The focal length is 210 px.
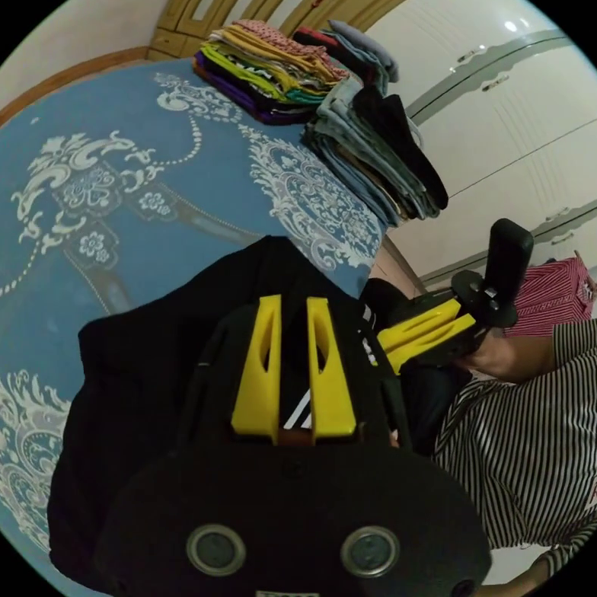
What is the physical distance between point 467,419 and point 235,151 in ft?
2.901

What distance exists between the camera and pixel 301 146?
656mm

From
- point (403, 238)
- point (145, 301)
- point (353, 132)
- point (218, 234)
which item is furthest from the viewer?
point (403, 238)

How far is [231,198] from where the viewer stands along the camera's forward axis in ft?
1.425

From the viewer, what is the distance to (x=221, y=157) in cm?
45.3

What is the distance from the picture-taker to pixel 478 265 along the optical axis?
168.4 cm

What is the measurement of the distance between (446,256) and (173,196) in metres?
2.324

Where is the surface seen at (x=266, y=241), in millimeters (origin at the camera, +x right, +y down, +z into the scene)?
(-65, -115, 422)

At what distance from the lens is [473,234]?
1533mm

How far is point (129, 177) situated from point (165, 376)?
15.54 inches

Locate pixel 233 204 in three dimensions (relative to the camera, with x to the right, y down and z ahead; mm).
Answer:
(-141, -207, 431)

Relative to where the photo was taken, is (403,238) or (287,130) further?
(403,238)

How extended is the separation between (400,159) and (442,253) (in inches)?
69.20

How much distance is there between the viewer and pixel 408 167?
1.783ft

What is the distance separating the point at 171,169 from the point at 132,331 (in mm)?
354

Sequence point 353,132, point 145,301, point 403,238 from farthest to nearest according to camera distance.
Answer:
point 403,238
point 353,132
point 145,301

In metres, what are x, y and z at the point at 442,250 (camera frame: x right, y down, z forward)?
(1.436, -0.490, 1.843)

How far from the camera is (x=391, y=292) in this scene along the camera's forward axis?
0.570 metres

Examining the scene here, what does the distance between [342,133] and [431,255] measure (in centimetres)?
185.9

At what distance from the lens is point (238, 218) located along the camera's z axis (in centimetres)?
42.8

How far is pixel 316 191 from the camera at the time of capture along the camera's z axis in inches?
23.91

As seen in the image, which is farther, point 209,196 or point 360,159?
point 360,159

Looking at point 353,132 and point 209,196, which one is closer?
point 209,196
